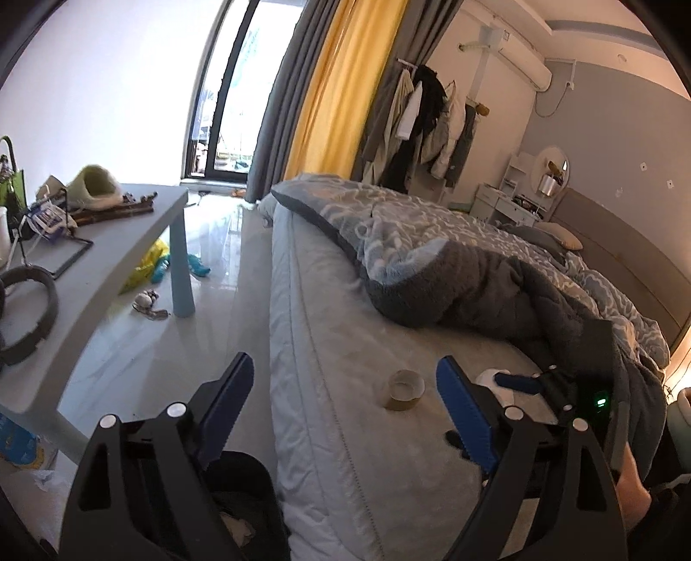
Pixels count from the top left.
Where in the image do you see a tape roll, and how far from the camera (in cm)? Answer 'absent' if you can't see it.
(405, 390), 27.7 cm
